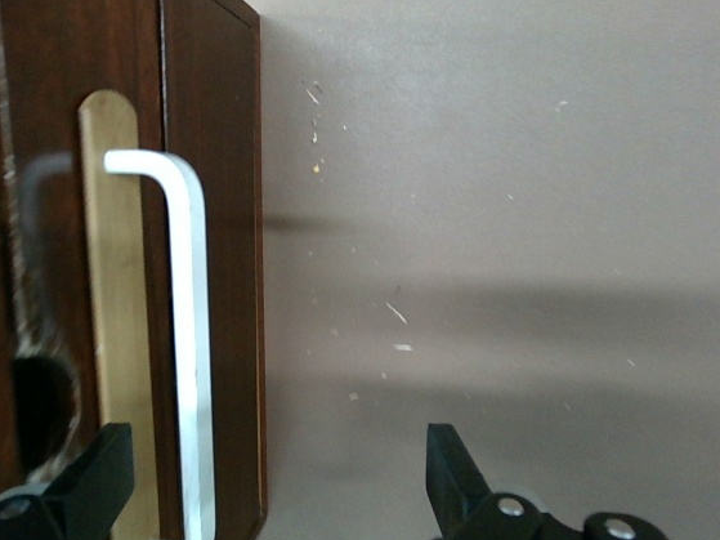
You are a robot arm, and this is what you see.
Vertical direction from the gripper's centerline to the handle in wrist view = Up.
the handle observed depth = 16 cm.
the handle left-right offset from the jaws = Left 3 cm.
